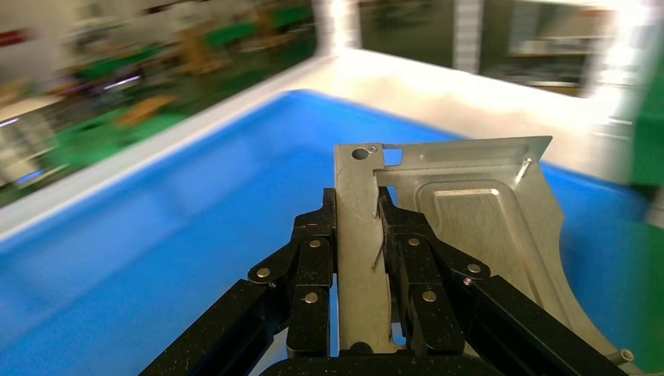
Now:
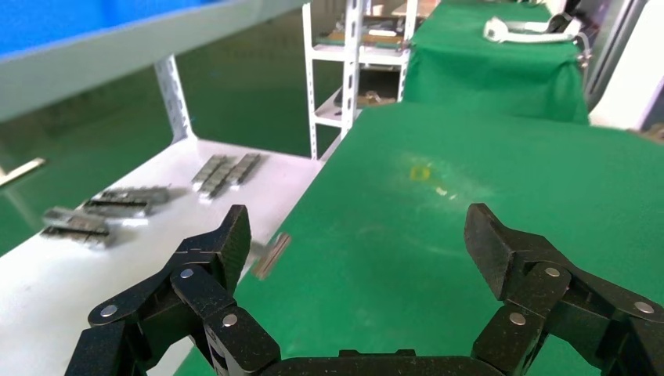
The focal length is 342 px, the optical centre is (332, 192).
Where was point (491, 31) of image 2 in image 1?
out of view
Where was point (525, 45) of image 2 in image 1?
out of view
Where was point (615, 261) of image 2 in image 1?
out of view
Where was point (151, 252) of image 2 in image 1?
out of view
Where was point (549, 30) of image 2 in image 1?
out of view
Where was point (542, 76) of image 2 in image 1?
out of view
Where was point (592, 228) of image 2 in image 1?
out of view
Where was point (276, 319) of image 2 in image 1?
out of view
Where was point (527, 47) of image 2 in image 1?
out of view
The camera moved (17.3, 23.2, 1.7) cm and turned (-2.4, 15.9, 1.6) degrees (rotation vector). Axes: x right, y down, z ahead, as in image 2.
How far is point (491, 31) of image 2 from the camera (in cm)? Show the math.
Same point in image 1: out of view, so can't triangulate
Depth ≈ 128.4 cm
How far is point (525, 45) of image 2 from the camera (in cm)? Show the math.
Same point in image 1: out of view, so can't triangulate
Depth ≈ 123.6 cm
